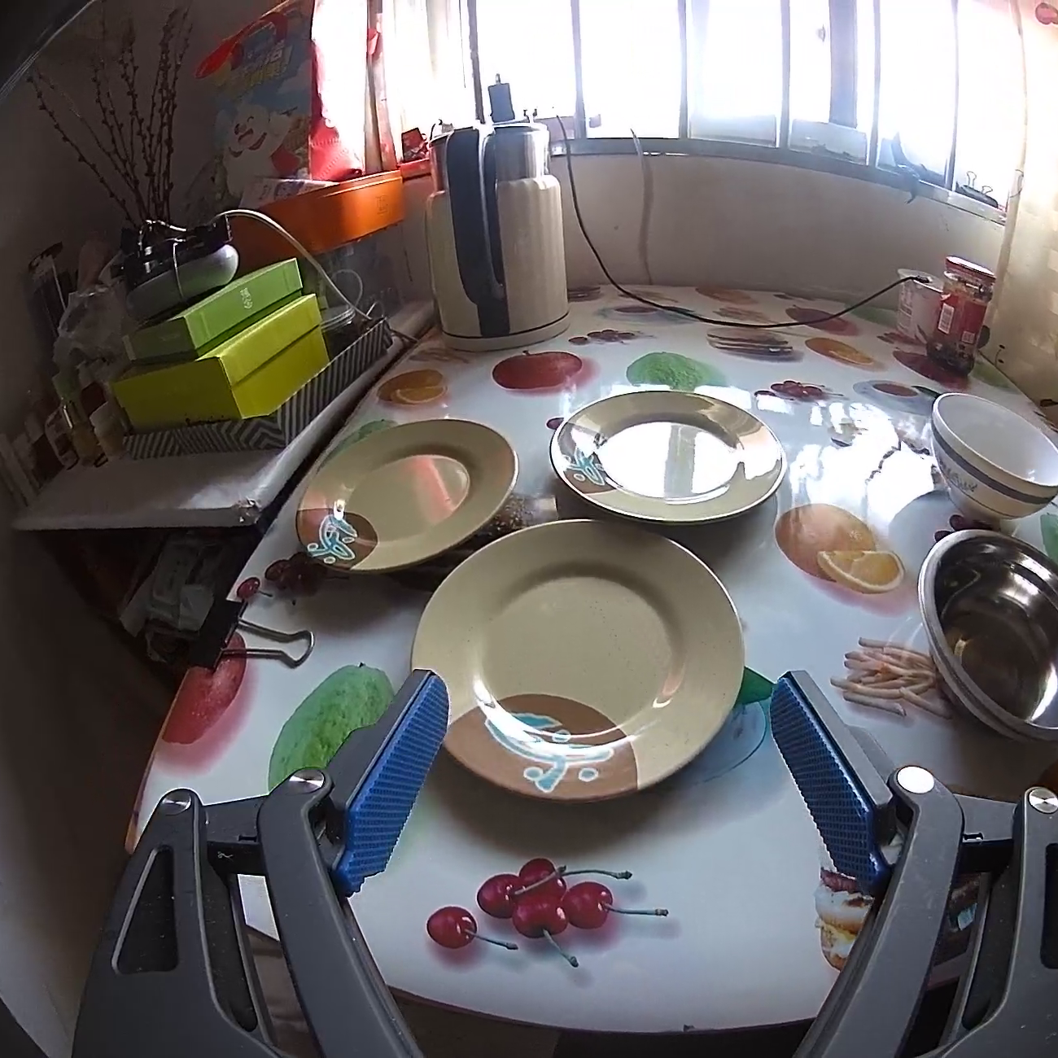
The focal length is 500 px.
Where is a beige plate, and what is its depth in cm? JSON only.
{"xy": [588, 648], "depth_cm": 22.5}
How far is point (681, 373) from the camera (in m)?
0.422
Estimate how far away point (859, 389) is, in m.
0.412
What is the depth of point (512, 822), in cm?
17.1
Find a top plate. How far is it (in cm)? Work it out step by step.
Pixel: (646, 453)
Edge pixels: (551, 449), (785, 464)
Apparent size = sqrt((785 - 551)**2 + (464 - 449)**2) = 234 px
True size ~ 14.7 cm
Distance from the camera = focal length * true size / apparent size = 500 * 14.7 / 234 = 31.4 cm
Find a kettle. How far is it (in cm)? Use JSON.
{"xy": [510, 192], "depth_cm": 37.3}
